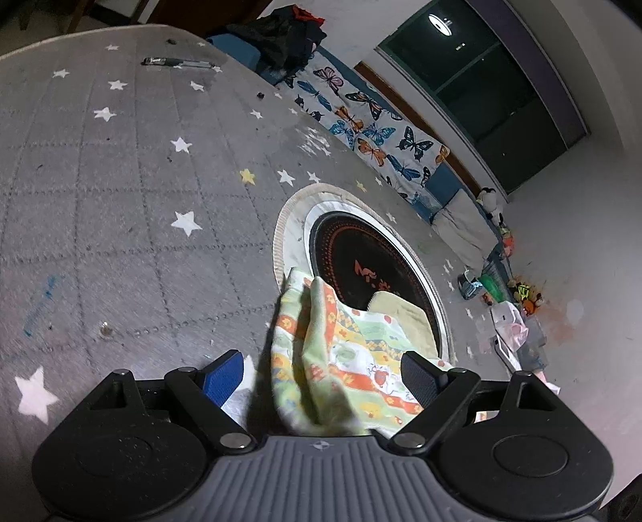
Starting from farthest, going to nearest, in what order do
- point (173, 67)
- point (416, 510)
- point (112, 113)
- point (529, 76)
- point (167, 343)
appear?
1. point (529, 76)
2. point (173, 67)
3. point (112, 113)
4. point (167, 343)
5. point (416, 510)

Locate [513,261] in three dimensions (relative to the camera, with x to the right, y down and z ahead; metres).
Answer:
(1.759, -0.200, 2.356)

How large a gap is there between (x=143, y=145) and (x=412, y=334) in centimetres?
34.6

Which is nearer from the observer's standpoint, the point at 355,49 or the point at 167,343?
the point at 167,343

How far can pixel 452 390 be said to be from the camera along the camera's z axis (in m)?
0.082

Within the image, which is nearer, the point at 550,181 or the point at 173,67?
the point at 173,67

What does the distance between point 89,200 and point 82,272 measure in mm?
58

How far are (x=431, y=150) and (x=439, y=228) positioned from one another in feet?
1.896

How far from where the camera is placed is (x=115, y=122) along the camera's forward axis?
197 mm

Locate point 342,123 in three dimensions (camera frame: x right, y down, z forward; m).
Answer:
(0.121, -0.970, 1.635)

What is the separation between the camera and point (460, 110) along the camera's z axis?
2.334m

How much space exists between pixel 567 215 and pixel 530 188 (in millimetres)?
675

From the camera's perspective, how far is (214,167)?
10.27 inches

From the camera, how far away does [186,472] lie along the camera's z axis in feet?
0.152

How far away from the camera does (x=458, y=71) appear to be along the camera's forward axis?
2064 mm

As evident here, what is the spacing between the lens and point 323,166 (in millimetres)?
434

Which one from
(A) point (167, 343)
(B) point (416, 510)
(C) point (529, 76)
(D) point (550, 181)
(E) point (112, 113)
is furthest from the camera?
(D) point (550, 181)

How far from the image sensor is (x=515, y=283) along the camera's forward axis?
2072 mm

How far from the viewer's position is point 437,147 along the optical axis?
1811 mm

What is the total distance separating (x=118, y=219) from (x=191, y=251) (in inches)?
2.35

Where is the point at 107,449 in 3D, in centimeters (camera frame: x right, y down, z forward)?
(-4.9, 3.8, 4.6)

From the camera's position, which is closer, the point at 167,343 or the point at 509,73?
the point at 167,343

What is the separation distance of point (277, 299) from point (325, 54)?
1982 millimetres
